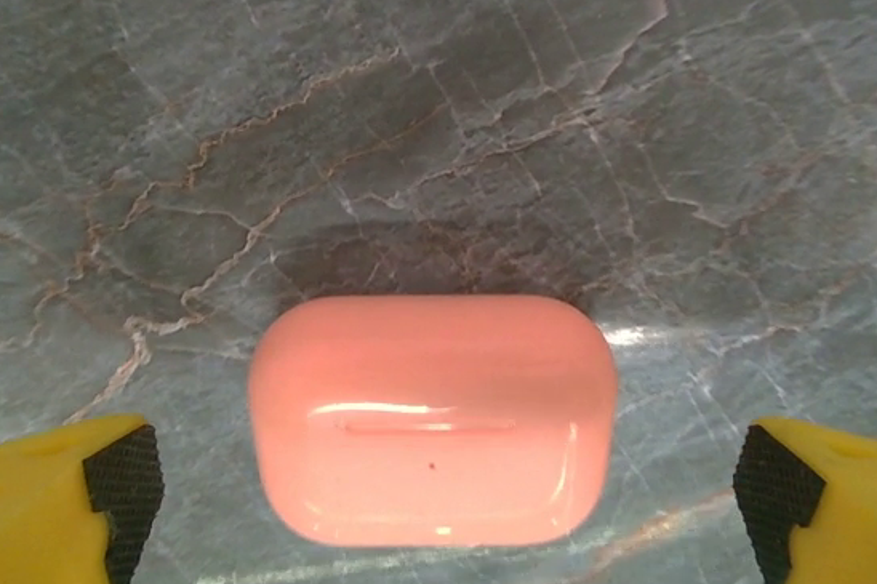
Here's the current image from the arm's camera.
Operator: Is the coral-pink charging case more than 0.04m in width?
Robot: yes
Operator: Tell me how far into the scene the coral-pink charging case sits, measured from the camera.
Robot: about 0.094m
